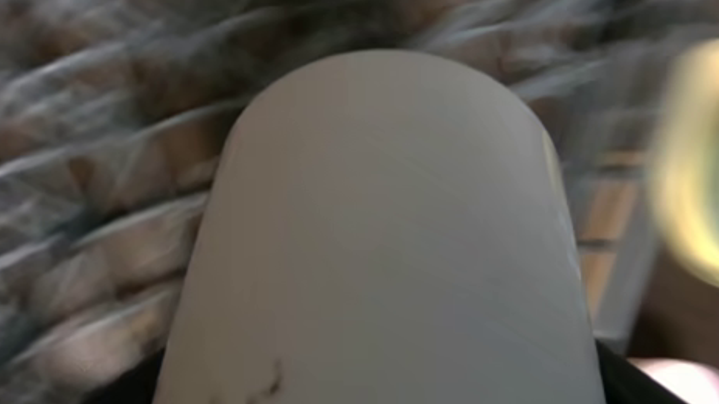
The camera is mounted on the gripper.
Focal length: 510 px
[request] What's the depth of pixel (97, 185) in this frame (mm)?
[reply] Looks like 240 mm.
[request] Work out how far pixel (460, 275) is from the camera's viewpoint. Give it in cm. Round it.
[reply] It's 7 cm away.
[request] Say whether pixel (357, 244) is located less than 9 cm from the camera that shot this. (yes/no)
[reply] Yes.
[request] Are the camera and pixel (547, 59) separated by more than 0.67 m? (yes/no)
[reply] No.
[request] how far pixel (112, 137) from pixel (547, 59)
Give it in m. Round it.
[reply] It's about 0.25 m.
